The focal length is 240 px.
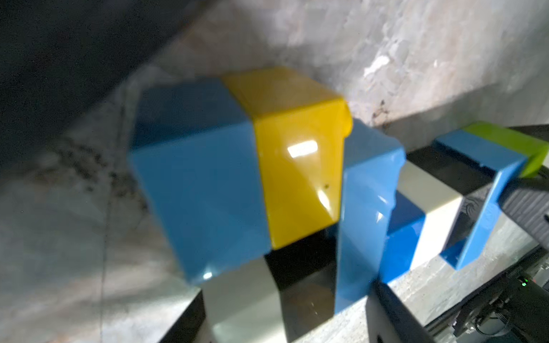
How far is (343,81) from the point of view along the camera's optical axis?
0.265ft

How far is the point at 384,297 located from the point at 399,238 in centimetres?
2.0

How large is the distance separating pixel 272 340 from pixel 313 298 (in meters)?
0.02

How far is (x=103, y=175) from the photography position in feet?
0.22

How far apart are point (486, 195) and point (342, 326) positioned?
13.0cm

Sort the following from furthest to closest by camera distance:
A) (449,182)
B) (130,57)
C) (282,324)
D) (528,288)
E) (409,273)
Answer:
(528,288) > (409,273) > (449,182) > (282,324) > (130,57)

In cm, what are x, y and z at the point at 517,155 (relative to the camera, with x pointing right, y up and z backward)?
(11.8, 0.7, -10.7)

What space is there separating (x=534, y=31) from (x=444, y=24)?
0.07 meters

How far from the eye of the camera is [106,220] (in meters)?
0.07

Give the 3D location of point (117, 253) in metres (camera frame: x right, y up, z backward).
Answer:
(-0.049, -0.024, -0.082)

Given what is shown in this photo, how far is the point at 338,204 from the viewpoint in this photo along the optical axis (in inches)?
2.52

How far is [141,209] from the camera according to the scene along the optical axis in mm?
77

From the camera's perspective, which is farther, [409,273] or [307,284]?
[409,273]

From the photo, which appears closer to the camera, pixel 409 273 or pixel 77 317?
pixel 77 317

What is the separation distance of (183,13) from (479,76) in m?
0.13

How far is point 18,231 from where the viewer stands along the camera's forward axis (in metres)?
0.07

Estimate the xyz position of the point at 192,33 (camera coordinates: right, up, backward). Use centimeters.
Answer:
(-2.0, 3.1, -5.8)

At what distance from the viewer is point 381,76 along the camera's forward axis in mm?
86

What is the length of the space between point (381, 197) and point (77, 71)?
0.08m

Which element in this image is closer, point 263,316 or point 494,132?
point 263,316

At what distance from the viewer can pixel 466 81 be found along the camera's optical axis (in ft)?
0.34

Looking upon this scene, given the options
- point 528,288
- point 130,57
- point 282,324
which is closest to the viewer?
point 130,57

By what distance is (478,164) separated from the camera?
0.10m
